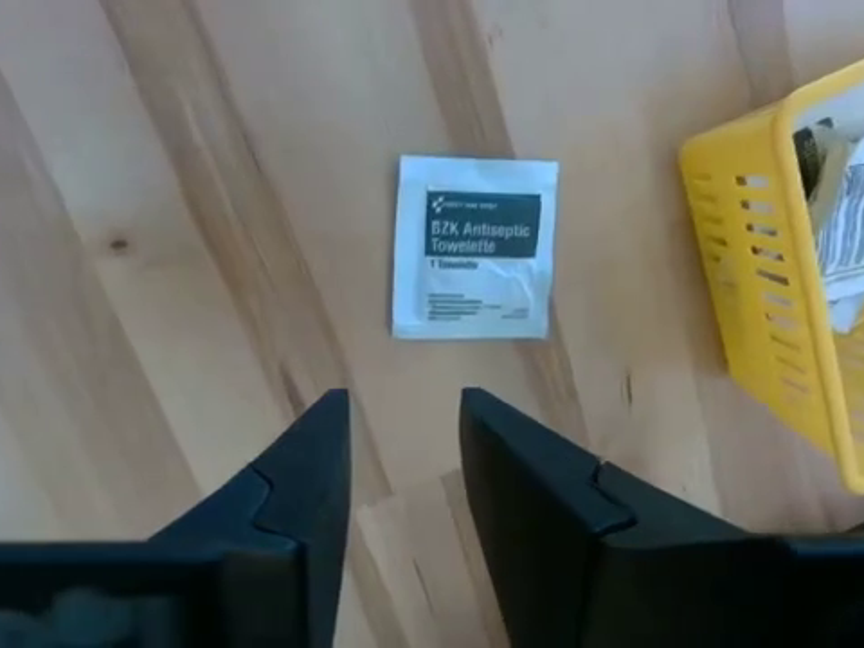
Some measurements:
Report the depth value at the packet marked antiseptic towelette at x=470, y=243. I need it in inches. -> 7 inches.
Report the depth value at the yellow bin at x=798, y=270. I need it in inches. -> 6 inches.
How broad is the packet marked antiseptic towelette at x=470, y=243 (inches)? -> 2 inches.
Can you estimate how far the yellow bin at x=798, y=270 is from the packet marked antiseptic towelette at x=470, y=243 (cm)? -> 9 centimeters.
